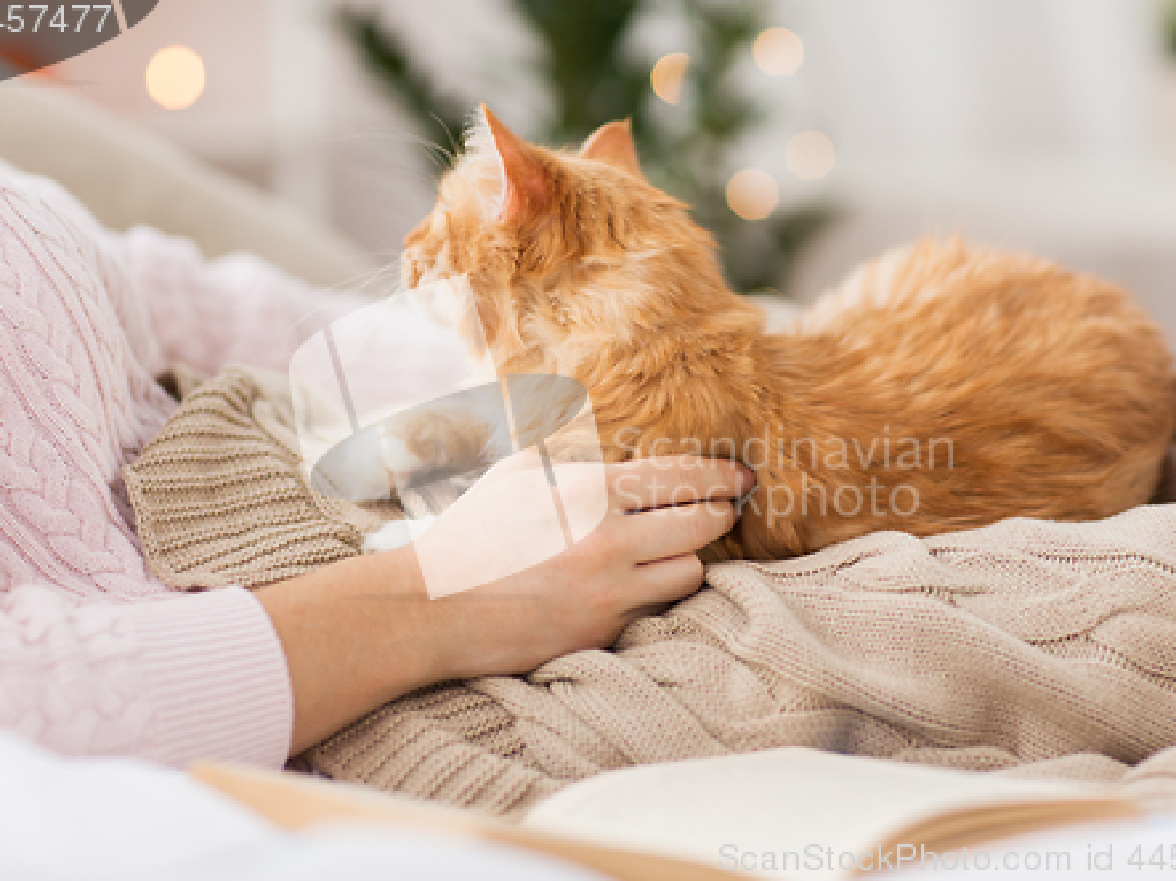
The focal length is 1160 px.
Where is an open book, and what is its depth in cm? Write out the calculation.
Location: (728, 813)
Opposite edges: (195, 773), (1134, 813)
Size in the image = sqrt((1134 - 195)^2 + (813 - 773)^2) = 940 px
Real size ≈ 26.7 cm
Depth = focal length * real size / size in the image = 1160 * 26.7 / 940 = 32.9 cm
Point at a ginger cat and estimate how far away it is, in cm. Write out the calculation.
Location: (816, 391)
Opposite edges: (407, 237), (1161, 460)
Size in the image = sqrt((1161 - 407)^2 + (460 - 237)^2) = 786 px
Real size ≈ 36.4 cm
Depth = focal length * real size / size in the image = 1160 * 36.4 / 786 = 53.7 cm
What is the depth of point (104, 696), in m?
0.384
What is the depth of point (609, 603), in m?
0.462
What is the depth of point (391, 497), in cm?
54.3
